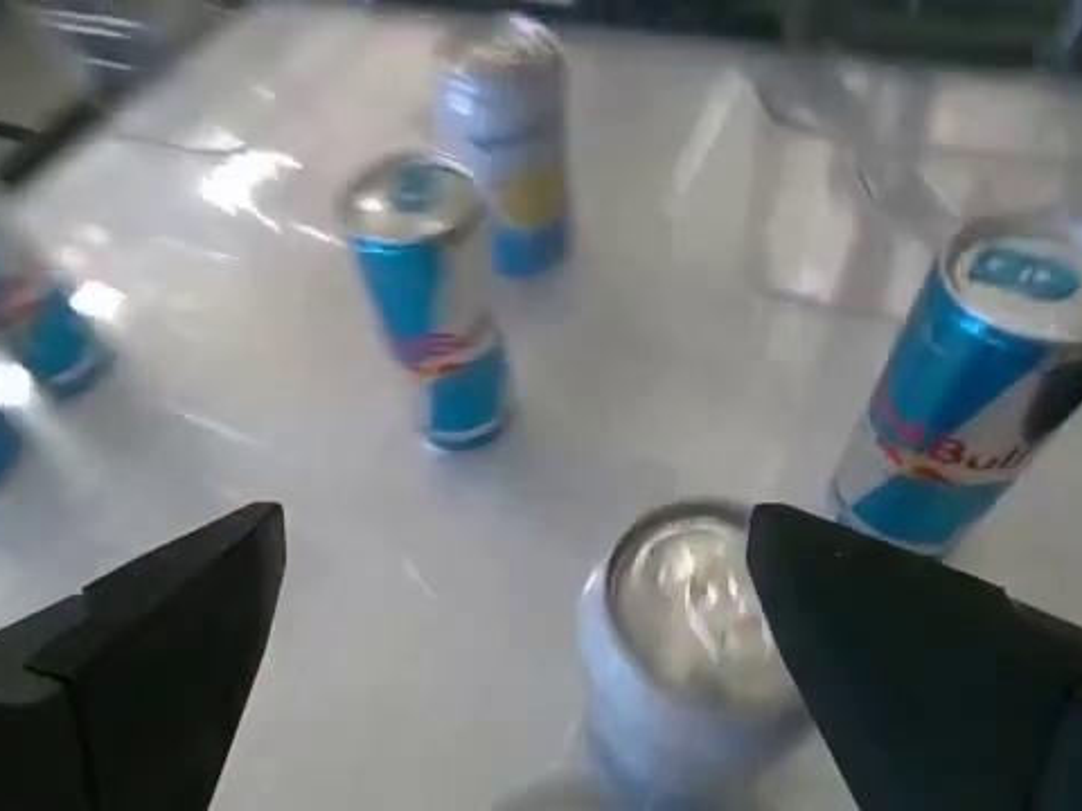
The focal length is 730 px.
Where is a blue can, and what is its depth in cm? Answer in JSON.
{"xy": [979, 388], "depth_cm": 20.8}
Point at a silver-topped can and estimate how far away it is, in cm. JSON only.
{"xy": [699, 643], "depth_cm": 17.4}
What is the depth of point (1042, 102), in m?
0.455
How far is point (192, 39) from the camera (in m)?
0.667
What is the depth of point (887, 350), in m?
0.361
